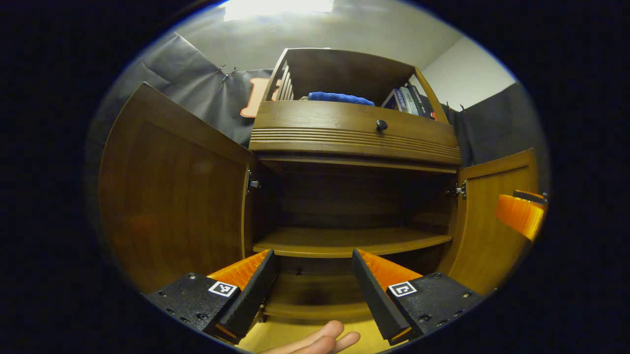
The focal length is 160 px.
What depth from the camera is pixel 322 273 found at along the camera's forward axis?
1.973 ft

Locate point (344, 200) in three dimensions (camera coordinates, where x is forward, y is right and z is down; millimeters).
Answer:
(610, 118, 95)

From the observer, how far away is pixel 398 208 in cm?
60.6

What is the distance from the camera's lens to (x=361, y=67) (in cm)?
48.5

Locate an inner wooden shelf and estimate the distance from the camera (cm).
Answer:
(344, 241), 39.0 cm

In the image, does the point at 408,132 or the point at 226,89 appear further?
the point at 226,89

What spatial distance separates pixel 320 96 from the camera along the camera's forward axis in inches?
13.59

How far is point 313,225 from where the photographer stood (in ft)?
1.99

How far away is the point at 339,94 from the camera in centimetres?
35.5

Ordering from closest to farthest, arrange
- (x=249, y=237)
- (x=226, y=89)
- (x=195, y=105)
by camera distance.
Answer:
(x=249, y=237)
(x=195, y=105)
(x=226, y=89)

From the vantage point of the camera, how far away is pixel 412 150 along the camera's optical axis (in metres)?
0.30

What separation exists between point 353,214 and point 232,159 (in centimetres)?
51.0

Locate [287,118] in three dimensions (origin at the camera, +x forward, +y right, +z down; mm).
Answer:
(309, -57, -147)

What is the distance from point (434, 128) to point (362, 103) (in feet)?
0.70

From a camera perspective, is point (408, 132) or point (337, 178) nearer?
point (408, 132)

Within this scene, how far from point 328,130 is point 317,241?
0.31 meters

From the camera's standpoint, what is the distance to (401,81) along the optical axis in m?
0.51

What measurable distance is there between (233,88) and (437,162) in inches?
40.22
